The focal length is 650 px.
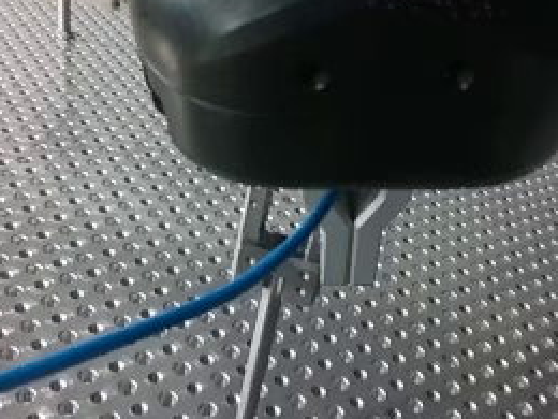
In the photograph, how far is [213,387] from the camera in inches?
12.65

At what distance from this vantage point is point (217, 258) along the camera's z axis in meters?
0.407

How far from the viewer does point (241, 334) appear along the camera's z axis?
0.355m

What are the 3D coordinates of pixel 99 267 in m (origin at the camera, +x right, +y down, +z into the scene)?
(-0.104, 0.034, 0.381)

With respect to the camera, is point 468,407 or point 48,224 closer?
point 468,407

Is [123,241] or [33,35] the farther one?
[33,35]

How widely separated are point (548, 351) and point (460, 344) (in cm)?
5.7

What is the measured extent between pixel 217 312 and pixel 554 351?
20.5cm

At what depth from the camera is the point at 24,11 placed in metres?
0.680

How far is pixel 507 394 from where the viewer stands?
35.3 centimetres

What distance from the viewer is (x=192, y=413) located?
1.005 ft

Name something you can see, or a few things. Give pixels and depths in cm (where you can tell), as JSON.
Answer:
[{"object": "thin blue cable", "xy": [106, 344]}, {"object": "slim metal post", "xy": [254, 387], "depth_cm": 26.1}]

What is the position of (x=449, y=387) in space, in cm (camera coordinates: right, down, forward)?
(9.4, 9.8, 35.4)

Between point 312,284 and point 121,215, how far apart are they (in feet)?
0.767

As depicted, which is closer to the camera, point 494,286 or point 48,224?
point 48,224

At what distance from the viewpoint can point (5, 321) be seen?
0.334 meters

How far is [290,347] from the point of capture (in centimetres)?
35.4

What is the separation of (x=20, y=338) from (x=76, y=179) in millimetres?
150
